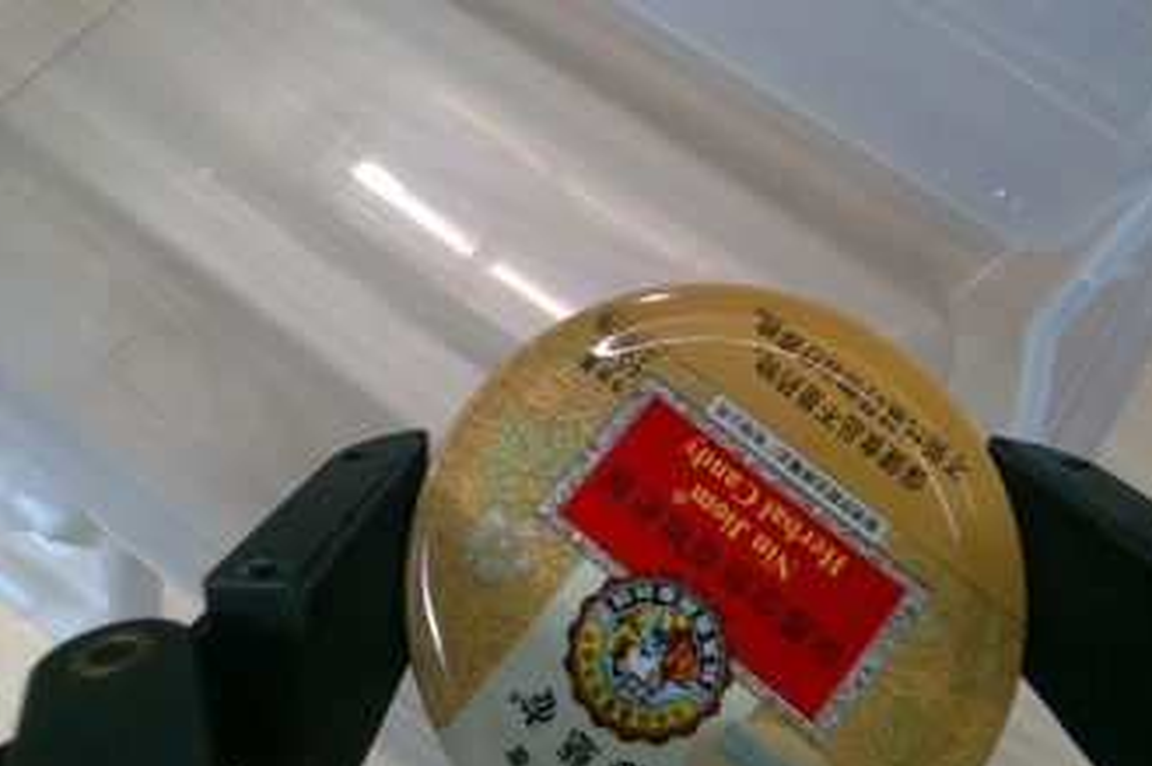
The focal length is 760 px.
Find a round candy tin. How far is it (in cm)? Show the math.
Pixel: (716, 564)
Edges: (411, 561), (1020, 561)
Size in the image = 1020 − 411 = 609 px
Real size ≈ 6.5 cm
Distance = focal length × real size / size in the image = 760 × 6.5 / 609 = 8.1 cm
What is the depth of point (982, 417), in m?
0.238
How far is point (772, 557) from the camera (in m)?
0.079
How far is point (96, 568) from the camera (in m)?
0.159
